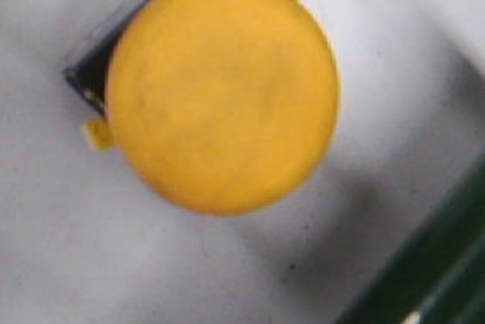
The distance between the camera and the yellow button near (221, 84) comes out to 13.3 centimeters.
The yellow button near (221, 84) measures 3.7 centimeters across.
